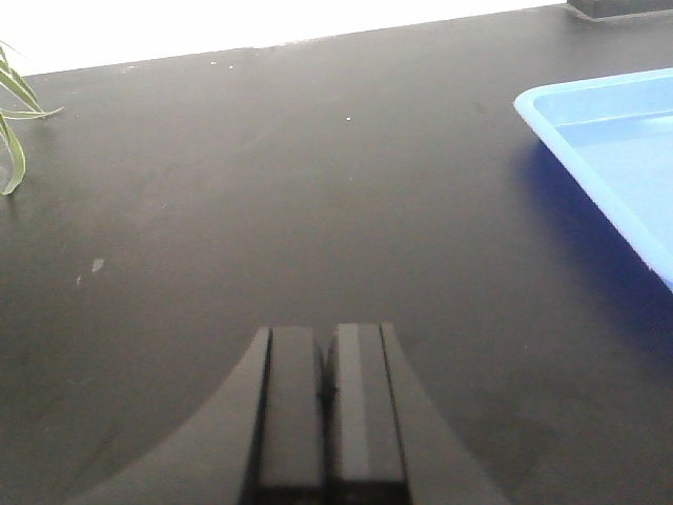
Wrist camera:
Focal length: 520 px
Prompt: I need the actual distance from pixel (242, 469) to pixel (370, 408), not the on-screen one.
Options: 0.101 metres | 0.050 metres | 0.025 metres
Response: 0.025 metres

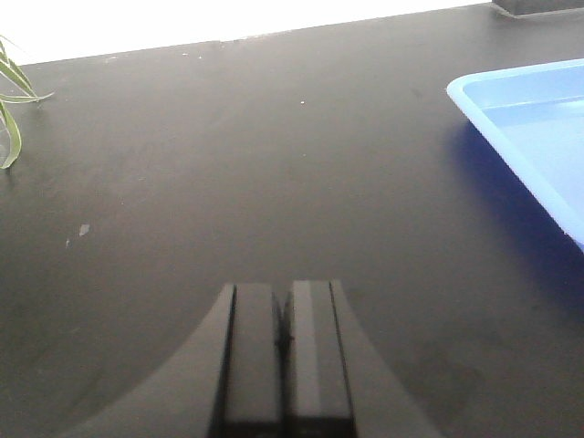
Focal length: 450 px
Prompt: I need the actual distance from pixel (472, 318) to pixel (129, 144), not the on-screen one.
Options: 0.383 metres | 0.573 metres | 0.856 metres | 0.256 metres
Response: 0.383 metres

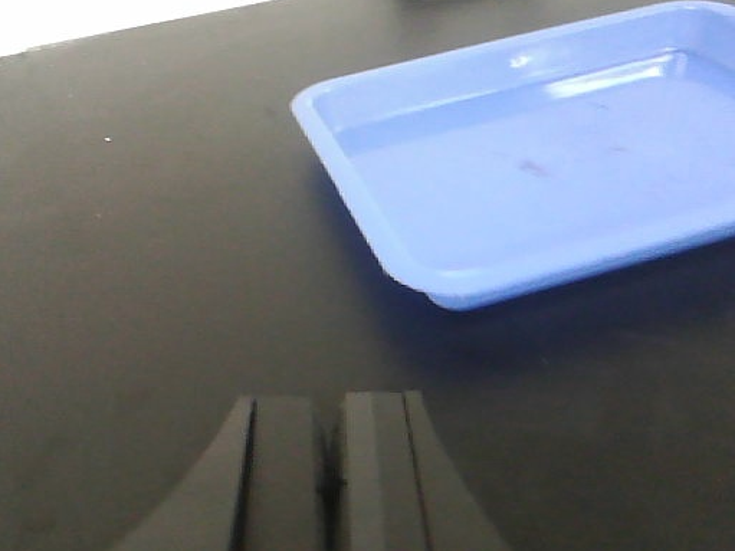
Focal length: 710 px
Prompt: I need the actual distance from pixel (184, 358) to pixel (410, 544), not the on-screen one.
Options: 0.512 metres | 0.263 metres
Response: 0.263 metres

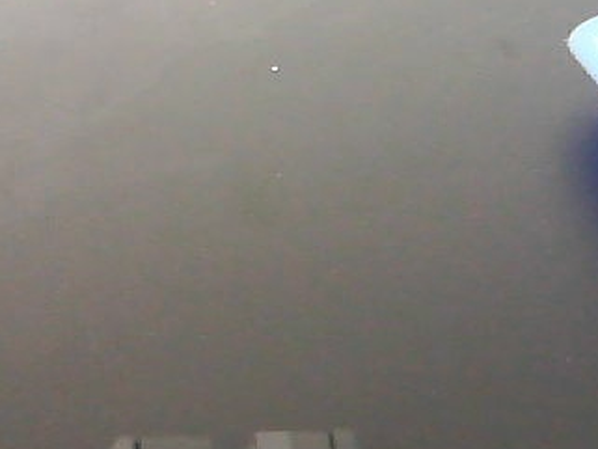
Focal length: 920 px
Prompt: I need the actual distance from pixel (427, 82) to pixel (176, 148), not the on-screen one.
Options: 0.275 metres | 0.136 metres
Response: 0.136 metres

